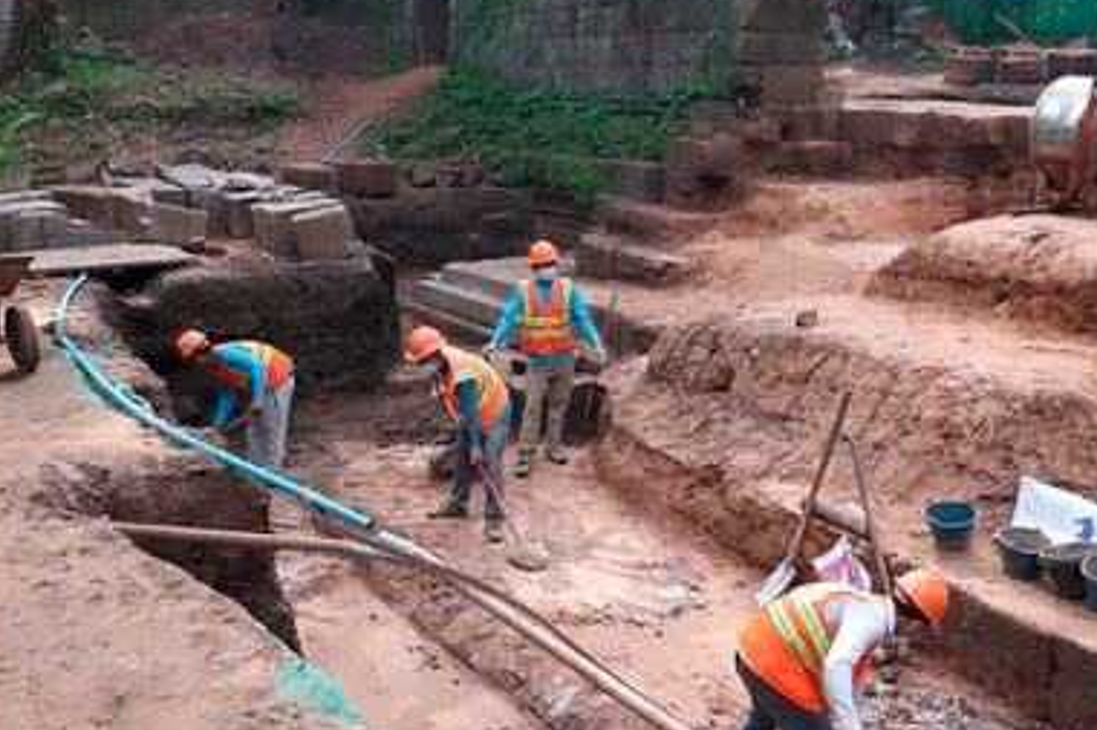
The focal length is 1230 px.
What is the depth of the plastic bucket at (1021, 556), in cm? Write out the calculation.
Opposite edges: (994, 543), (1049, 543)
Real span ≈ 28.3 cm
Span in the image = 1049 - 994 = 55 px
Distance from the camera = focal length · real span / span in the image = 1230 · 28.3 / 55 = 632.9 cm
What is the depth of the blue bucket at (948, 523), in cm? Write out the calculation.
Opposite edges: (924, 517), (978, 517)
Real span ≈ 28.9 cm
Span in the image = 978 - 924 = 54 px
Distance from the camera = focal length · real span / span in the image = 1230 · 28.9 / 54 = 658.3 cm
